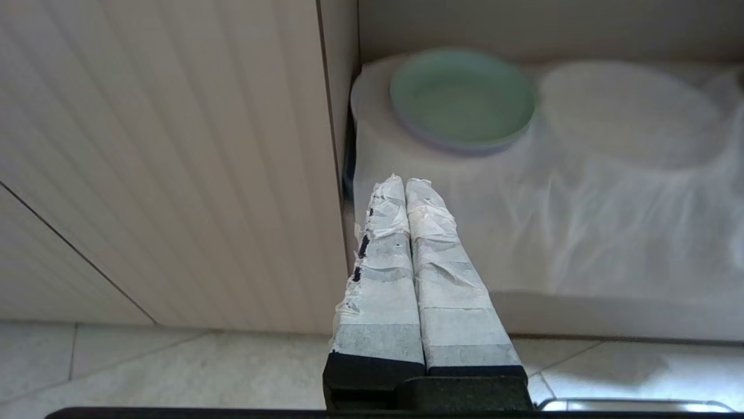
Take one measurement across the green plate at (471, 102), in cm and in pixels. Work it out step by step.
Real span ≈ 18.8 cm
Opposite edges: (392, 77), (529, 121)
Apparent span = √((529 − 392)² + (121 − 77)²) = 144 px
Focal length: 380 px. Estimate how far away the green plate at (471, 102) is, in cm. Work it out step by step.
Depth = focal length × real span / apparent span = 380 × 18.8 / 144 = 49.6 cm
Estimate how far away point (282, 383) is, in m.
0.72
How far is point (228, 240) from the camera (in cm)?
48.8
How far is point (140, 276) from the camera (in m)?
0.57
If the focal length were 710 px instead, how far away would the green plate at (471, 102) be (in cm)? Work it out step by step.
Depth = focal length × real span / apparent span = 710 × 18.8 / 144 = 92.7 cm
